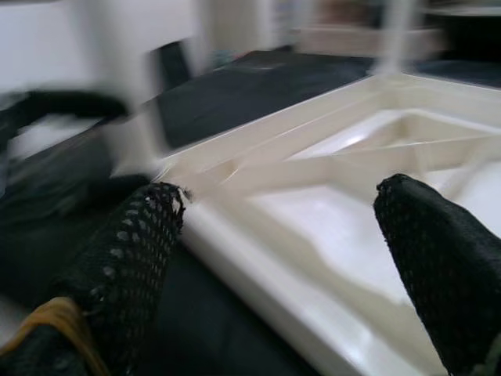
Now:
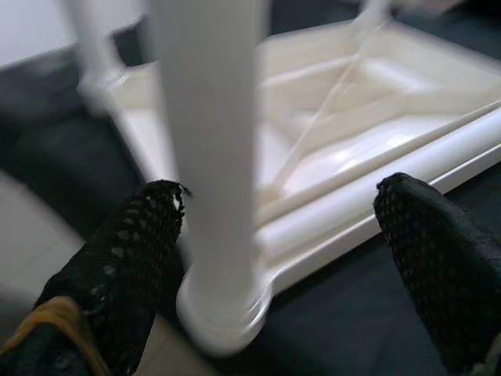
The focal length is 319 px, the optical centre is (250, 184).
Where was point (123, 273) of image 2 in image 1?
on the gripper
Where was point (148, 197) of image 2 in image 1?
on the gripper
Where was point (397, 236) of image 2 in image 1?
on the gripper
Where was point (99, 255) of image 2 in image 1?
on the gripper
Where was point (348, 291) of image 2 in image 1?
out of view
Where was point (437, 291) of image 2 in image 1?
on the gripper
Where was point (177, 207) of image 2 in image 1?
on the gripper
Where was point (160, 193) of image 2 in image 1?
on the gripper
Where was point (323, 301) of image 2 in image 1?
out of view
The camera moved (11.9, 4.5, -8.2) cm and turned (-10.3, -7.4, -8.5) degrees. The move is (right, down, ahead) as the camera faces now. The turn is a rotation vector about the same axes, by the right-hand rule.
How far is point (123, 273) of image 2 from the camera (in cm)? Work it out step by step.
Same point in image 1: it moves with the camera, so can't triangulate
Depth by eye ≈ 6.3 cm
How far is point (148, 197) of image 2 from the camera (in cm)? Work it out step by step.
Same point in image 1: it moves with the camera, so can't triangulate
Depth by eye ≈ 8.4 cm
